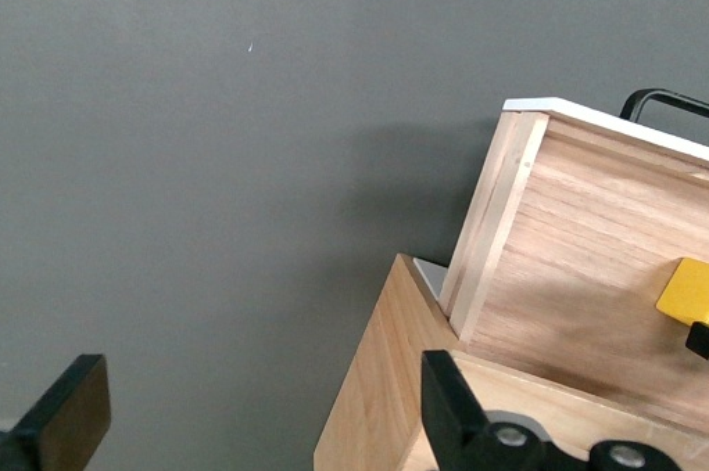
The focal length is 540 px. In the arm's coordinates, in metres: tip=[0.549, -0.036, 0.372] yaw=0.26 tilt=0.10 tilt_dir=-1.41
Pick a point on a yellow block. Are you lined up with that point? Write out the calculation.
Yellow block: at (702, 292)
Spot straight below the gripper: (294, 177)
Error right in the image ≈ 0.316 m
Error up in the image ≈ -0.072 m
Image right, in the arm's axes = (cos(yaw), sin(yaw)) = (cos(0.26), sin(0.26)) = (0.966, 0.257)
Image up, in the arm's axes = (-sin(yaw), cos(yaw)) = (-0.257, 0.966)
Move = error right × image right + error up × image up = 0.316 × (0.966, 0.257) + (-0.072) × (-0.257, 0.966) = (0.324, 0.012) m
Target = tip + move = (0.549, -0.036) + (0.324, 0.012) = (0.873, -0.024) m
Distance to move = √(0.324² + 0.012²) = 0.324 m
Lined up (within 0.02 m)? 0.324 ≥ 0.02, so no
